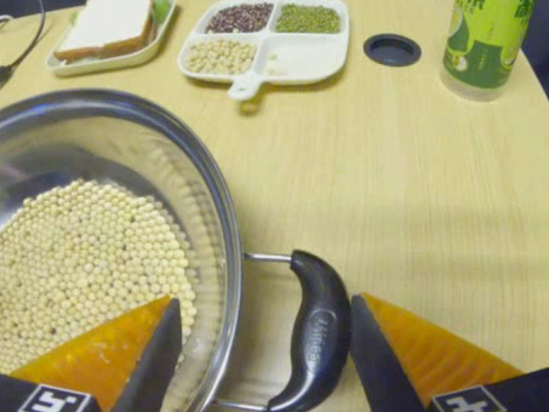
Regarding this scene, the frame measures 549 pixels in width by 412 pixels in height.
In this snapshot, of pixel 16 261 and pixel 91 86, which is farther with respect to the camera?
pixel 91 86

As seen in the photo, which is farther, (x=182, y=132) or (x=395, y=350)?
(x=182, y=132)

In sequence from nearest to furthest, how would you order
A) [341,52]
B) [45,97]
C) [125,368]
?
[125,368] < [45,97] < [341,52]

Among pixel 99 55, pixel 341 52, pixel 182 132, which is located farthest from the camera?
pixel 99 55

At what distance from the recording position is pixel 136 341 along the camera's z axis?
11.2 cm

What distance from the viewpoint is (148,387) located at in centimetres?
9.8

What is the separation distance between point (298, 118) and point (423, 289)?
0.570ft

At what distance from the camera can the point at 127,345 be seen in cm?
10.9

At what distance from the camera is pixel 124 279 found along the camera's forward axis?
0.219 meters

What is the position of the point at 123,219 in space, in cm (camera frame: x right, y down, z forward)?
(-9.7, 1.2, 23.7)

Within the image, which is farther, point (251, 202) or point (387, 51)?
point (387, 51)

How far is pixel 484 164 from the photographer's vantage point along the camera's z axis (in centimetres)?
25.4

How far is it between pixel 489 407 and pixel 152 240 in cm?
20.4

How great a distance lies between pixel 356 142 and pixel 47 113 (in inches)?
8.62

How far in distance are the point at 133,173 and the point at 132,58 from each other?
200mm

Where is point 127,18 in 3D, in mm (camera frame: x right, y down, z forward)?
(-163, -231, 361)

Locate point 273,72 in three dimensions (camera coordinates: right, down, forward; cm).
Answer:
(-0.1, -13.0, 31.7)

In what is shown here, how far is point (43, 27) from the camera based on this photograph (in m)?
0.439

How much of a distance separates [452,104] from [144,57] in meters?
0.307

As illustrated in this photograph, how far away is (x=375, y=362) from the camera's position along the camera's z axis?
115 mm

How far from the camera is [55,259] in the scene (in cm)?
22.7

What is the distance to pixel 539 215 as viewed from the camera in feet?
0.743

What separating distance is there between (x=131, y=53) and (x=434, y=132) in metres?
0.308
